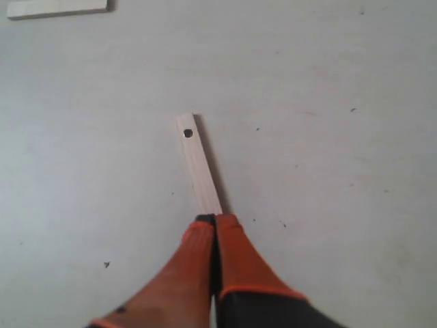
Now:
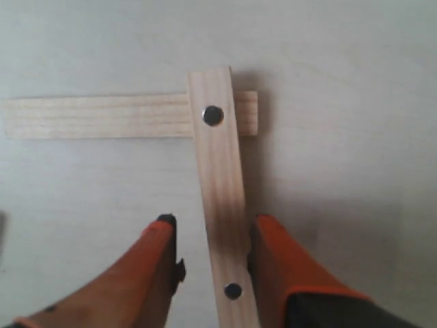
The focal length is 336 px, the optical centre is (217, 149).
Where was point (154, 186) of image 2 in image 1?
[70, 37]
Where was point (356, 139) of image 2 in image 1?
[151, 9]
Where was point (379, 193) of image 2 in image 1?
[159, 28]
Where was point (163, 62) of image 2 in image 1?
out of view
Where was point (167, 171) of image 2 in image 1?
[76, 30]
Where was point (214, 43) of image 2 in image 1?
out of view
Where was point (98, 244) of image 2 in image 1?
[43, 64]
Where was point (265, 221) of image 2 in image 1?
on the gripper
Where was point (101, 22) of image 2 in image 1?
out of view
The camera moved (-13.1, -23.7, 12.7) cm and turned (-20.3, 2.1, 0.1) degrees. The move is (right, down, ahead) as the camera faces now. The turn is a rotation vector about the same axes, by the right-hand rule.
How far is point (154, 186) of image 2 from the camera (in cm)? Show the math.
Match in image 1: (70, 37)
Lens distortion: small
With the camera's turn undone = (70, 37) rotated by (20.3, -2.1, -0.1) degrees = (20, -124)
Parallax in y = -124 − 186 = -310 px
Pixels from centre = -124 − 149 = -273 px
Depth = (focal length × move down − pixels from centre × move ahead) / parallax = (336 × (-23.7) − (-273) × 12.7) / (-310) = (-7963.2 − (-3467.1)) / (-310) = -4496.1 / (-310) = 14.5 cm
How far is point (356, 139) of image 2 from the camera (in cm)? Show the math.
Match in image 1: (151, 9)
Lens distortion: small
With the camera's turn undone = (151, 9) rotated by (20.3, -2.1, -0.1) degrees = (118, -166)
Parallax in y = -166 − 139 = -305 px
Pixels from centre = -166 − 149 = -315 px
Depth = (focal length × move down − pixels from centre × move ahead) / parallax = (336 × (-23.7) − (-315) × 12.7) / (-305) = (-7963.2 − (-4000.5)) / (-305) = -3962.7 / (-305) = 13.0 cm
